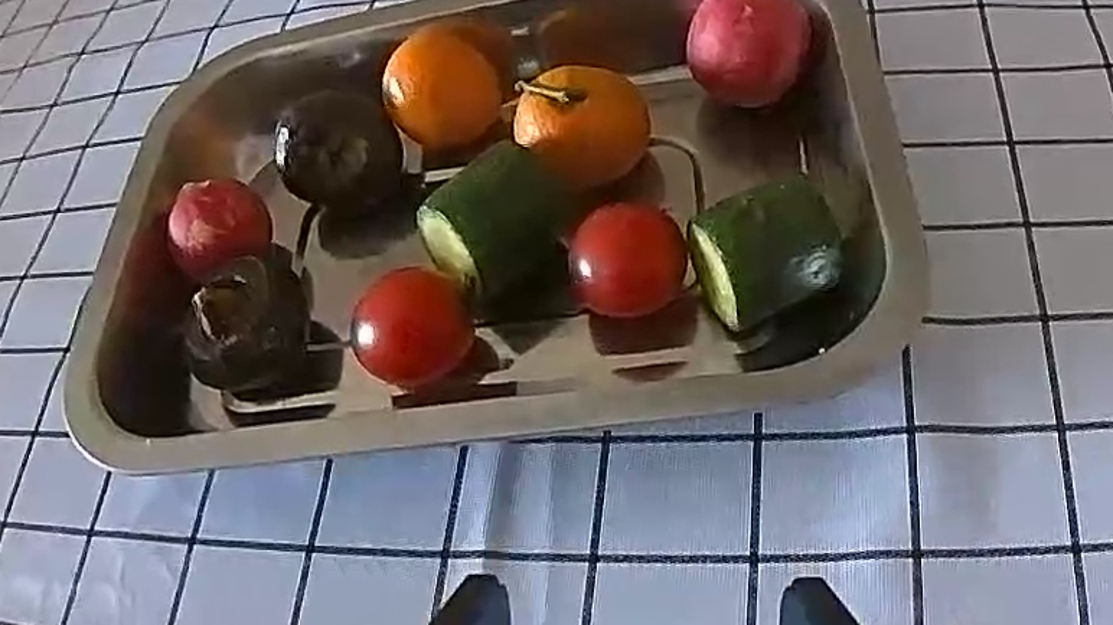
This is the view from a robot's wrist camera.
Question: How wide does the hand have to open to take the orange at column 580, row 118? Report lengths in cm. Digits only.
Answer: 4.3

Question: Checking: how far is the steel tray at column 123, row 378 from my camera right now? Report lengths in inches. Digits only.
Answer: 12.1

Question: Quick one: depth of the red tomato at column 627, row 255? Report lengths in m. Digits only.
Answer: 0.299

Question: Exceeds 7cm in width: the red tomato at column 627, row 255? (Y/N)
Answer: N

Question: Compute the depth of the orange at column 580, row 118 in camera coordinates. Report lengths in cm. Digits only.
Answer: 32.9

